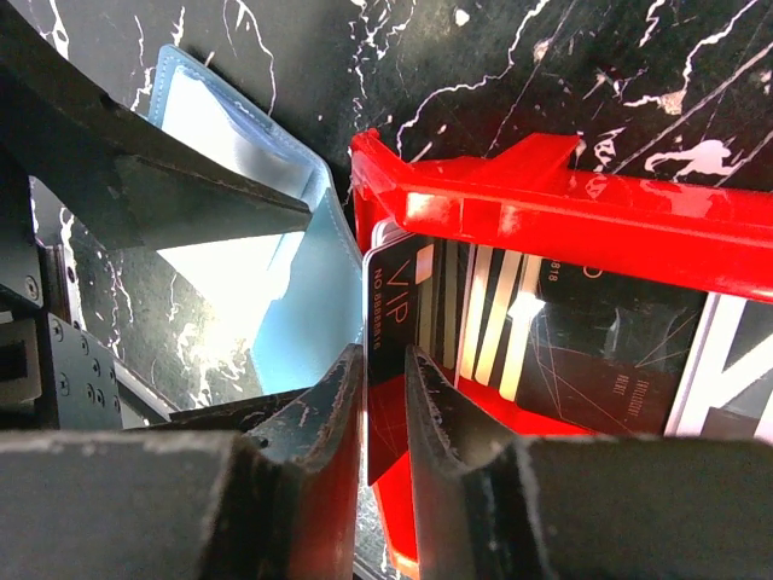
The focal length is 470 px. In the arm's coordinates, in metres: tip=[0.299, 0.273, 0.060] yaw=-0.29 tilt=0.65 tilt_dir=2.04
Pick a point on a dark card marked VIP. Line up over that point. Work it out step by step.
Dark card marked VIP: at (393, 291)
Where the gripper would land: (385, 356)
Gap right in the picture: about 0.008 m
Gap up in the picture: about 0.027 m
Picture right, in the arm's axes = (cos(yaw), sin(yaw)) = (cos(-0.29), sin(-0.29)) = (0.958, -0.286)
Picture up, in the arm's axes = (-sin(yaw), cos(yaw)) = (0.286, 0.958)
Move = gap right * picture right + gap up * picture up = 0.008 * (0.958, -0.286) + 0.027 * (0.286, 0.958) = (0.015, 0.024) m
New position = tip + move = (0.299, 0.273) + (0.015, 0.024) = (0.314, 0.297) m
Length of the move = sqrt(0.015^2 + 0.024^2) = 0.028 m
Lined up to begin with (within 0.02 m)? 0.028 >= 0.02, so no
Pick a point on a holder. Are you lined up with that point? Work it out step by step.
Holder: at (320, 303)
Where the gripper would land: (385, 356)
Gap right in the picture: about -0.042 m
Gap up in the picture: about 0.000 m
Picture right, in the arm's axes = (cos(yaw), sin(yaw)) = (cos(-0.29), sin(-0.29)) = (0.958, -0.286)
Picture up, in the arm's axes = (-sin(yaw), cos(yaw)) = (0.286, 0.958)
Move = gap right * picture right + gap up * picture up = -0.042 * (0.958, -0.286) + 0.000 * (0.286, 0.958) = (-0.040, 0.012) m
New position = tip + move = (0.299, 0.273) + (-0.040, 0.012) = (0.259, 0.285) m
Length of the move = sqrt((-0.040)^2 + 0.012^2) = 0.042 m
Lined up (within 0.02 m)? 0.042 >= 0.02, so no
